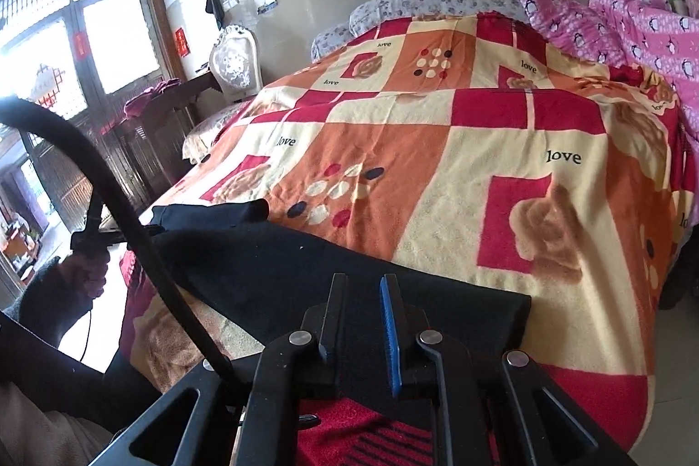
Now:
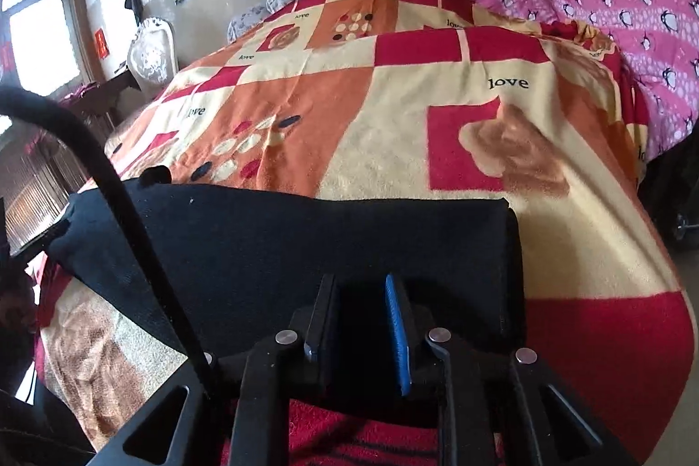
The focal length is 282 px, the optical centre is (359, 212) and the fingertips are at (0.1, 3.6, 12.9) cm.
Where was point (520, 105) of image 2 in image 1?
[567, 185]
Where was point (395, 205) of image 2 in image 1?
[440, 280]
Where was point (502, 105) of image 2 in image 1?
[552, 184]
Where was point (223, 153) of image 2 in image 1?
[316, 194]
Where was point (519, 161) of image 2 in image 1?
[550, 245]
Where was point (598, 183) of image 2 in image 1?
[609, 271]
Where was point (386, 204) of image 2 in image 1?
[434, 279]
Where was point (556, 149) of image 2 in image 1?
[584, 236]
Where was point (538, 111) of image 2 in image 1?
[582, 192]
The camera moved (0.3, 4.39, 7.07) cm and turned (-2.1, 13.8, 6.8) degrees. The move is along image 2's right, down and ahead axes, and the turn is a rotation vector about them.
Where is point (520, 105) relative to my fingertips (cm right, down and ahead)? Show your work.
Same point in image 1: (567, 185)
Lens distortion: too large to triangulate
Depth: about 24.4 cm
Right of the camera: about 16.9 cm
Down from the camera: about -11.2 cm
From the fingertips = (right, down, depth) - fingertips = (16.9, -11.2, 24.4) - (0.1, 3.6, 12.9) = (16.8, -14.8, 11.5) cm
Would closing now pinch that exact spot? no
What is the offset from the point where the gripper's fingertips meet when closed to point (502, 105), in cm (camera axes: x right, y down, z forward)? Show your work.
Same point in image 1: (552, 184)
Lens distortion: too large to triangulate
Depth: about 24.4 cm
Right of the camera: about 14.5 cm
Down from the camera: about -10.8 cm
From the fingertips = (right, down, depth) - fingertips = (14.5, -10.8, 24.4) - (0.1, 3.6, 12.9) = (14.4, -14.4, 11.5) cm
Would closing now pinch that exact spot? no
